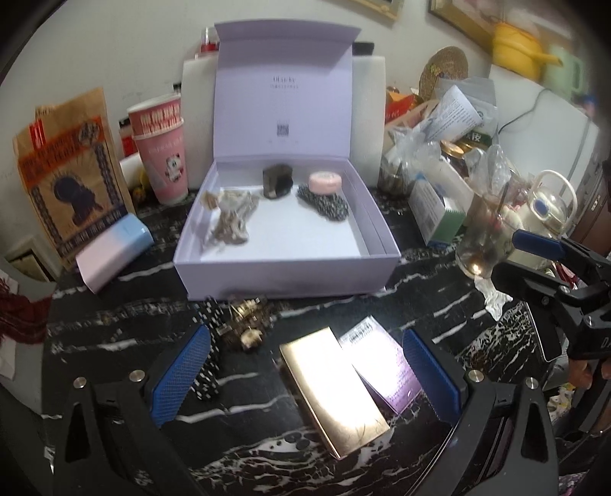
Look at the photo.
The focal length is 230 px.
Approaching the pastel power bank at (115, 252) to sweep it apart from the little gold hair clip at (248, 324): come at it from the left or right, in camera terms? right
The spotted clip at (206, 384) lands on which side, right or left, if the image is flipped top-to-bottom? left
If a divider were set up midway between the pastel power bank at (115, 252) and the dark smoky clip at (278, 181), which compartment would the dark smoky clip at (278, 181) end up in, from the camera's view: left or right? right
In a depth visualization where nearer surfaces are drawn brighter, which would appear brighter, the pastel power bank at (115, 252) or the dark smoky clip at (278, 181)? the pastel power bank
